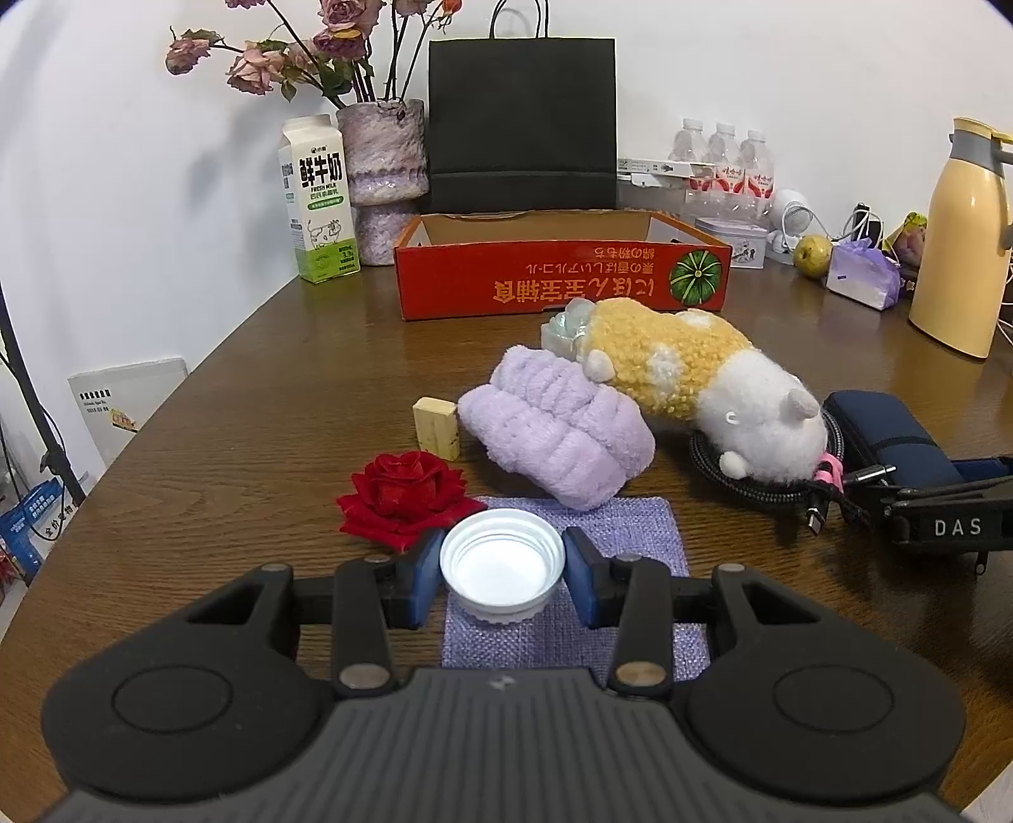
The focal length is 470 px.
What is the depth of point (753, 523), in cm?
20.3
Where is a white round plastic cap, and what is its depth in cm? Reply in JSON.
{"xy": [501, 558], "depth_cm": 14.6}
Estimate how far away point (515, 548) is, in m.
0.149
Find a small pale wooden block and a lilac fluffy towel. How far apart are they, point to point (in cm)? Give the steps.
Small pale wooden block: pixel (437, 432), depth ≈ 24.5 cm
Lilac fluffy towel: pixel (575, 435), depth ≈ 19.4 cm
Difference across the image ≈ 6.4 cm
Depth difference = 24.5 - 19.4 = 5.1 cm
Straight-line distance = sqrt(difference across the image^2 + depth difference^2) = sqrt(6.4^2 + 5.1^2) = 8.2 cm
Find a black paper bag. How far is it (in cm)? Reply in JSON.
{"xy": [522, 115], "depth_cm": 53.7}
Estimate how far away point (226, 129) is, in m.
0.591
